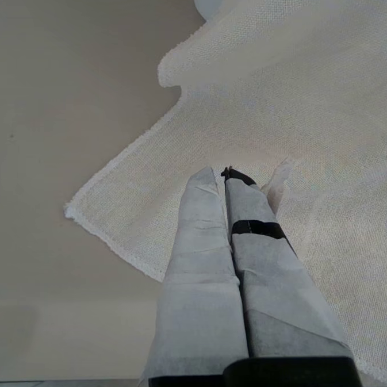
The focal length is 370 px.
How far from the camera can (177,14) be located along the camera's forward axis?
244 mm

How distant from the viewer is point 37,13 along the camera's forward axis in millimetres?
247

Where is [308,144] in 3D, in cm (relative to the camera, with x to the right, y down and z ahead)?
(6.6, -2.8, 21.2)

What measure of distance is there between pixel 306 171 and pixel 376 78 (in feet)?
0.20

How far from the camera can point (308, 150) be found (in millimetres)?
213

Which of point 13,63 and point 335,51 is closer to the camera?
point 335,51

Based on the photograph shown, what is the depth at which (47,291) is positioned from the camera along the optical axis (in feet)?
0.77

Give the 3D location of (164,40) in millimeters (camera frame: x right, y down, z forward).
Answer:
(-19, -100, 243)

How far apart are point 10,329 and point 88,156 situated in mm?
121

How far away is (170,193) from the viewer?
0.23m

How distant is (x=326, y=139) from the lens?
206 mm

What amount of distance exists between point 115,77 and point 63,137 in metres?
0.05

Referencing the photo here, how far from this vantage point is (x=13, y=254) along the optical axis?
0.775ft

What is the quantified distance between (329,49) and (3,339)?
25.3 centimetres

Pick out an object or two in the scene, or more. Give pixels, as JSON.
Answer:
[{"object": "white cloth", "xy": [369, 161]}]

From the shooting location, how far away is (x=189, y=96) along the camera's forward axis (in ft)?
0.77
